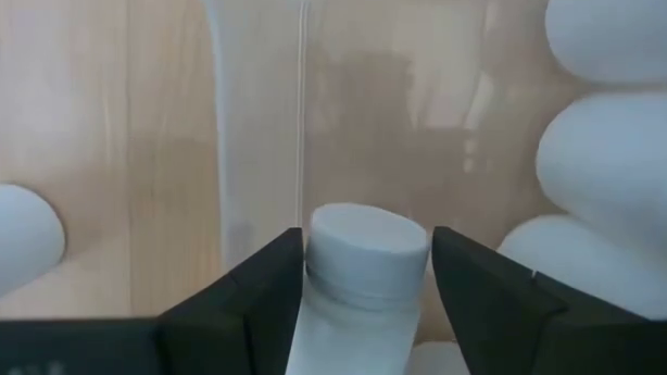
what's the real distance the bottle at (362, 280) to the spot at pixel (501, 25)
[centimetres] 9.0 cm
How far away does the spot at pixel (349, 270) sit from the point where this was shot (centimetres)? 9.5 cm
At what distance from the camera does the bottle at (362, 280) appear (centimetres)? 9.5 cm
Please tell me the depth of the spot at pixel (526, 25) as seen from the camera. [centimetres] 11.0 cm
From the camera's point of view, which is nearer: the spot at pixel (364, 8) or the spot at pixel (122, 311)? The spot at pixel (364, 8)
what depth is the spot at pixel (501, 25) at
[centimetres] 11.0 cm
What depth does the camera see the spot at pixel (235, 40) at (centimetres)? 11.6 cm
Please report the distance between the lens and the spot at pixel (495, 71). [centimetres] 11.4 cm
